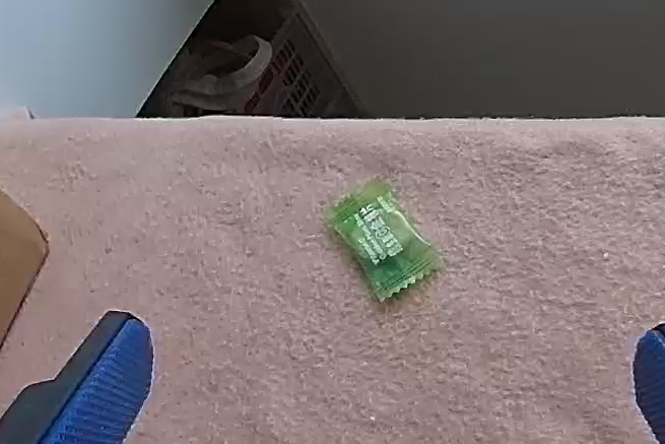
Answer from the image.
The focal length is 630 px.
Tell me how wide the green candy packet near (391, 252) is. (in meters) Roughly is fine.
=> 0.02 m
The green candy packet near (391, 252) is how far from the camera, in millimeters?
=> 217 mm
